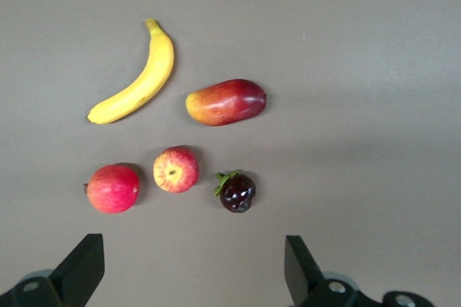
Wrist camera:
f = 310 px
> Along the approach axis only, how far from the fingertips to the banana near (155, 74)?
roughly 32.0 cm
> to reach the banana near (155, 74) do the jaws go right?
no
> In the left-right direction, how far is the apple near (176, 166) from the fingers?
4.5 cm to the left
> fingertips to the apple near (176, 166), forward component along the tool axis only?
roughly 29.3 cm
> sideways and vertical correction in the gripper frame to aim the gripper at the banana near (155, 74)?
7.9 cm to the left, 12.8 cm up
